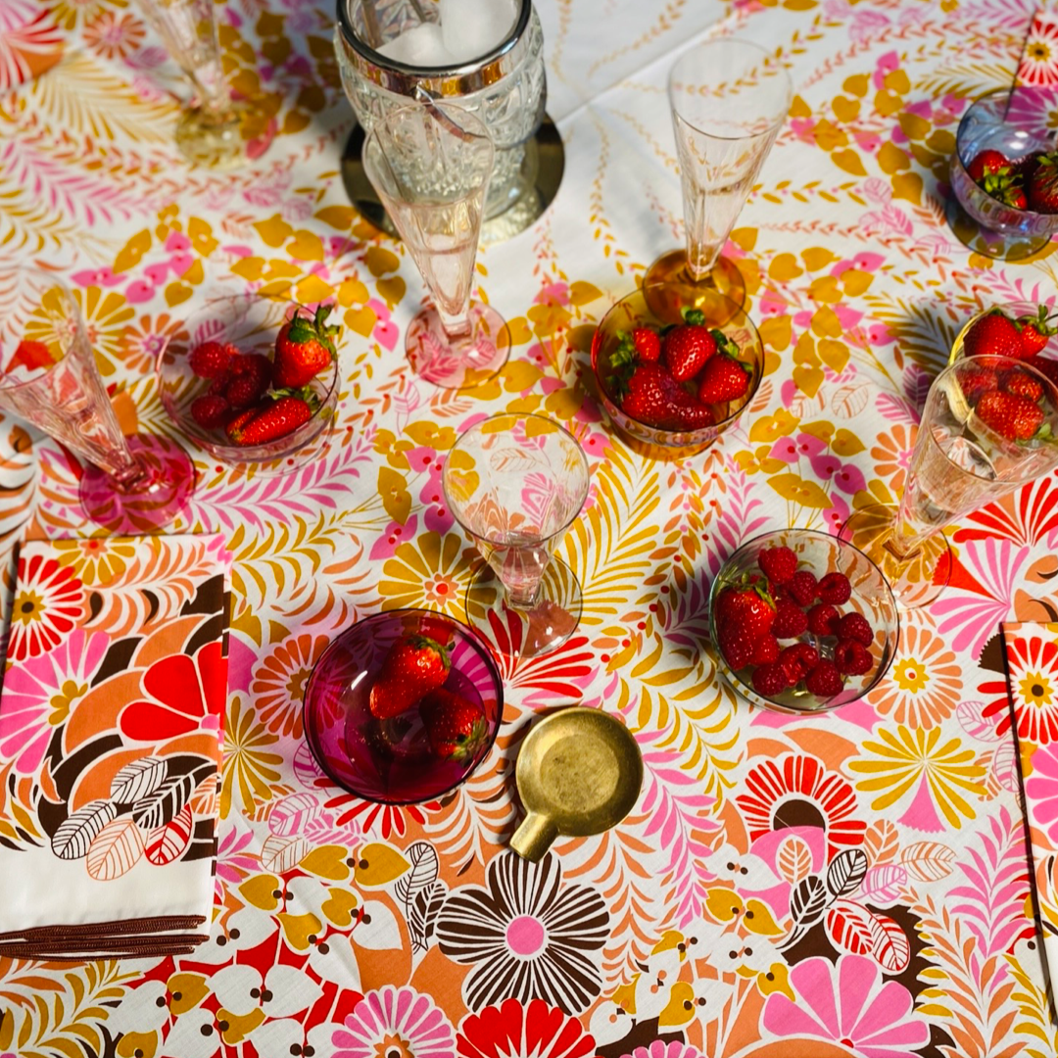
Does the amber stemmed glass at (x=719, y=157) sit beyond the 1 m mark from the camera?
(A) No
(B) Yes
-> A
